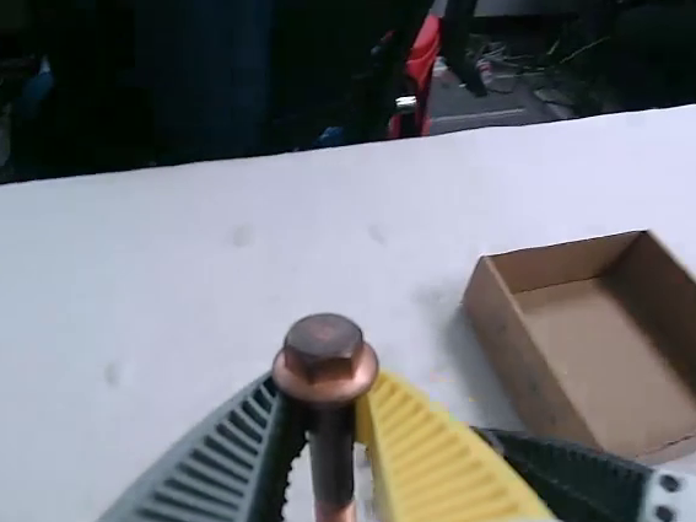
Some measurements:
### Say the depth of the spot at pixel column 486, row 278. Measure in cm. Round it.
41

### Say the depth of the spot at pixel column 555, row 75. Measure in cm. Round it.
223

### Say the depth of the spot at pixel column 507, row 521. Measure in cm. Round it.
8

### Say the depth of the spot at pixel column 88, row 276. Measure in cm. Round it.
43

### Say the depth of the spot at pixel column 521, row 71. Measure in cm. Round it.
222

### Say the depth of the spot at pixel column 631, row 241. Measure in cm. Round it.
47

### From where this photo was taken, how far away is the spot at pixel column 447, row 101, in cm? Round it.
204

